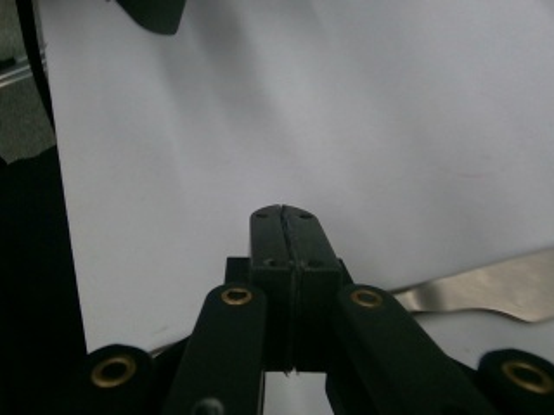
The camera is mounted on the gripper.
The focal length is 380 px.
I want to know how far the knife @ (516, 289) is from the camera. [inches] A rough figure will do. 5 in
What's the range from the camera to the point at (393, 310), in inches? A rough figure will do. 3 in
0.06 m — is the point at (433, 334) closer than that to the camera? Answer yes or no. No
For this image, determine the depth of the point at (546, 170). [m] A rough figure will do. 0.15 m
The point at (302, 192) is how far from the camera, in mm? 153 mm
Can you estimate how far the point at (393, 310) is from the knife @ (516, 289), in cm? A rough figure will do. 9 cm
